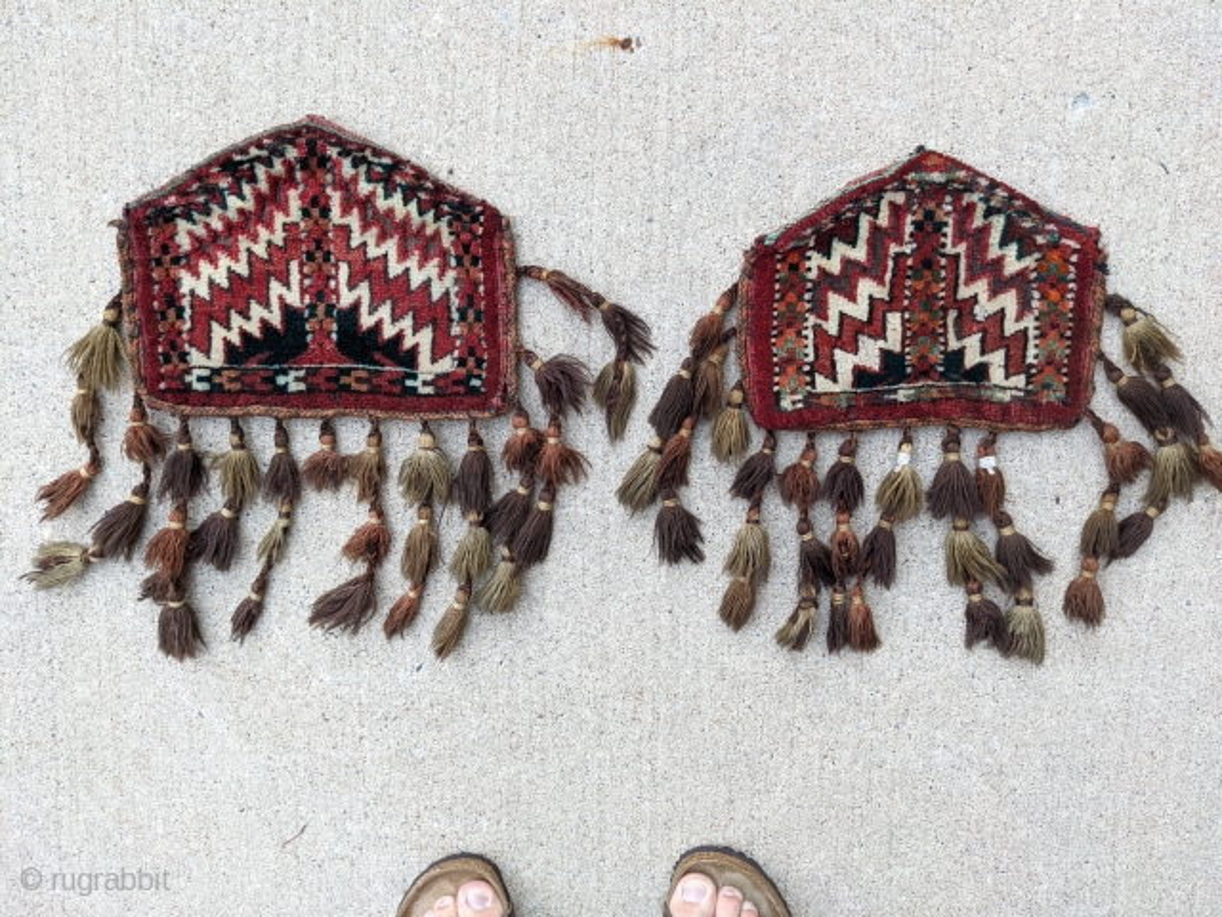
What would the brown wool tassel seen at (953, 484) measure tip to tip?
3.5 in end to end.
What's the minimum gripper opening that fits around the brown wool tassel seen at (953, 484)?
1.7 in wide.
